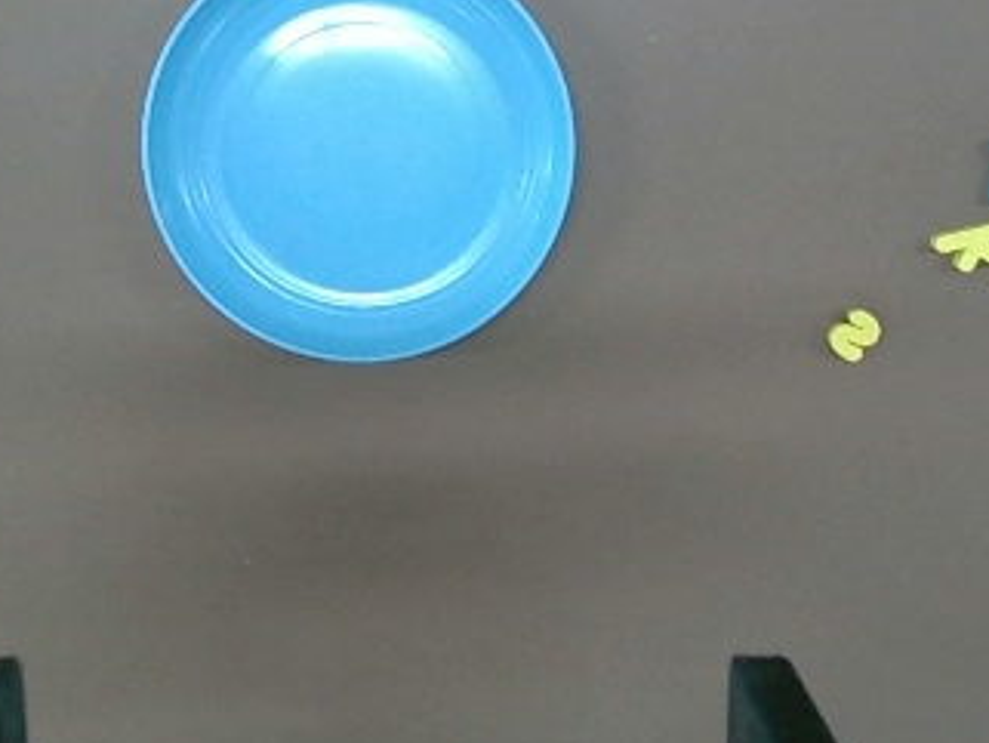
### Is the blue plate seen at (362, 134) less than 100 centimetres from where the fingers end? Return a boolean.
True

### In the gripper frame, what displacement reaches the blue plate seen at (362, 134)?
Left: 3.5 centimetres, up: 7.3 centimetres, forward: 40.5 centimetres

